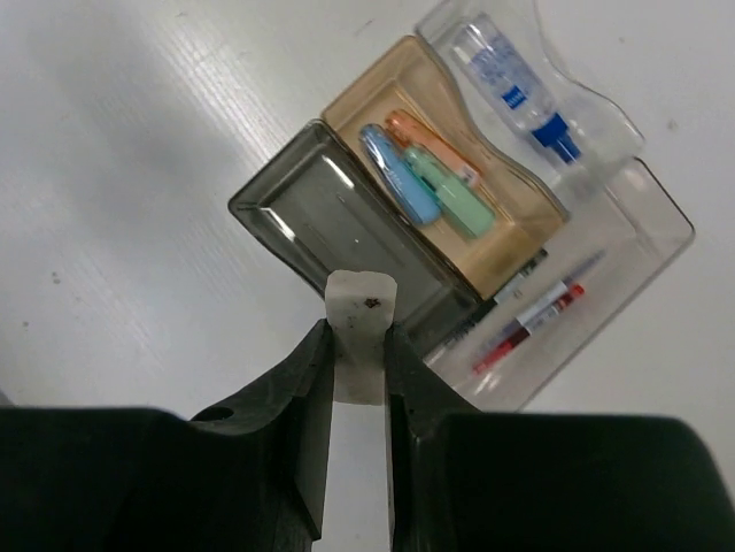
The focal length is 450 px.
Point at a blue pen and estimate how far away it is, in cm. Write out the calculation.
Position in the image: (407, 189)
Edge pixels: (363, 128), (432, 222)
Span in the image = sqrt((432 - 363)**2 + (222 - 128)**2) = 117 px
Actual span ~ 8.7 cm
Depth = focal length * actual span / span in the image = 450 * 8.7 / 117 = 33.5 cm
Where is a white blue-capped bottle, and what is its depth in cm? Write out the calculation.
Position in the image: (488, 58)
Edge pixels: (464, 27), (570, 164)
Span in the image = sqrt((570 - 464)**2 + (164 - 27)**2) = 173 px
Actual span ~ 12.8 cm
Depth = focal length * actual span / span in the image = 450 * 12.8 / 173 = 33.3 cm
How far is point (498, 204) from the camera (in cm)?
36.1
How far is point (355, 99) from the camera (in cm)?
30.8
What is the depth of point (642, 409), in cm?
39.5
